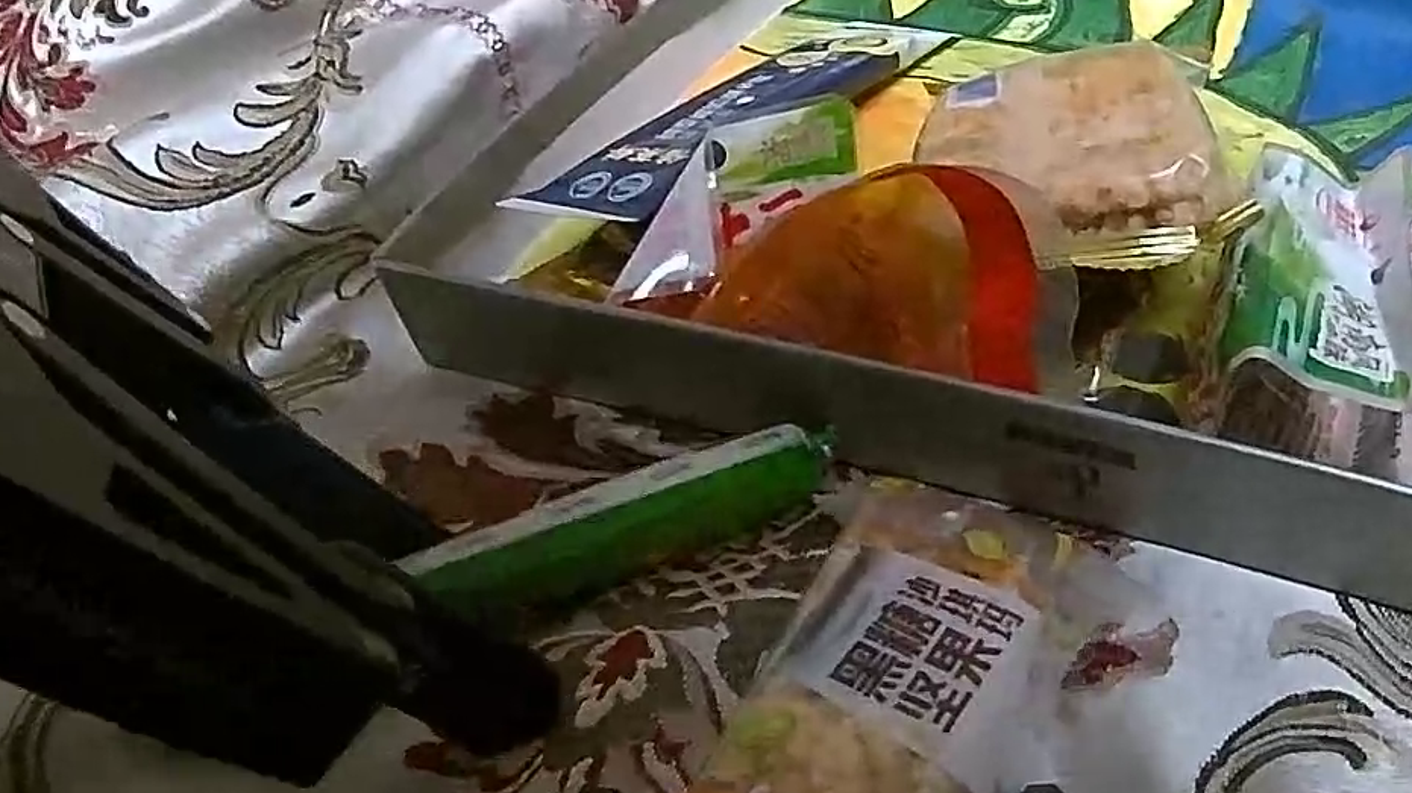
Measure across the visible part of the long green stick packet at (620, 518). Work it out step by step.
Real span ≈ 1.7 cm
Edges: (606, 481), (640, 572)
Span in pixels = √((640 − 606)² + (572 − 481)²) = 97 px
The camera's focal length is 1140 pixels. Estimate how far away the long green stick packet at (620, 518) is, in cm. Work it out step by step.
Depth = focal length × real span / span in pixels = 1140 × 1.7 / 97 = 20.0 cm
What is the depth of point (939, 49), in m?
0.356
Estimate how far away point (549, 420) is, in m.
0.254
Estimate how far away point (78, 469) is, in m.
0.086
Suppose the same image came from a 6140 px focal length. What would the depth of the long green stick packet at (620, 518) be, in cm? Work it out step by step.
Depth = focal length × real span / span in pixels = 6140 × 1.7 / 97 = 107.6 cm
